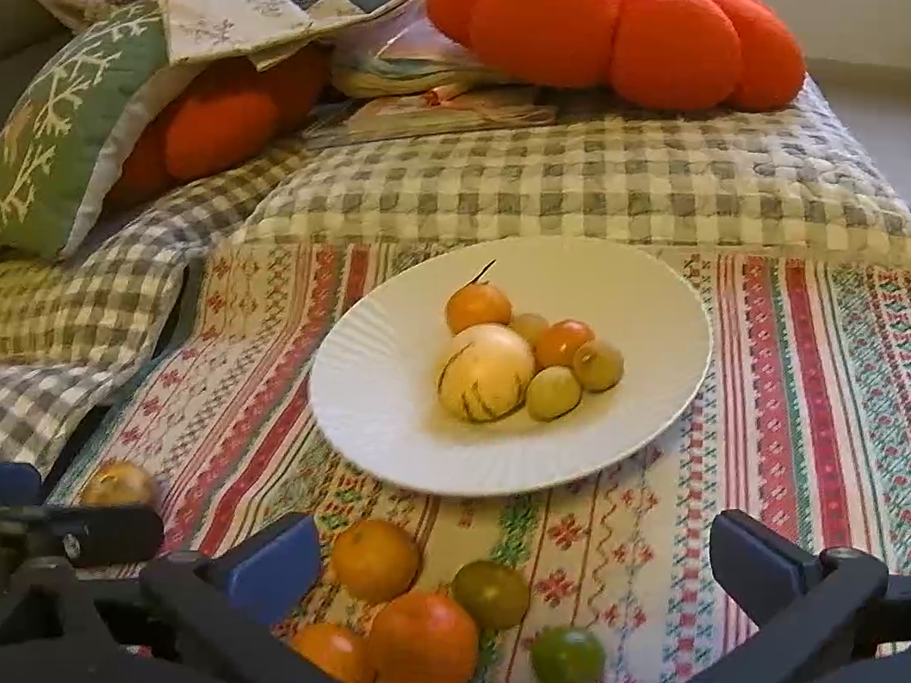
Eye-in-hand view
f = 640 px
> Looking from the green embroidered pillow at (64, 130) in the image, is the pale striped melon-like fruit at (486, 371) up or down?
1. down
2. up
1.
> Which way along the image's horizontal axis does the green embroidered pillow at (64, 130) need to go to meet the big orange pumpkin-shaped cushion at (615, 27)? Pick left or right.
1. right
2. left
1.
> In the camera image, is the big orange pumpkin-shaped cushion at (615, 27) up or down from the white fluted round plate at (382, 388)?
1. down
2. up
2.
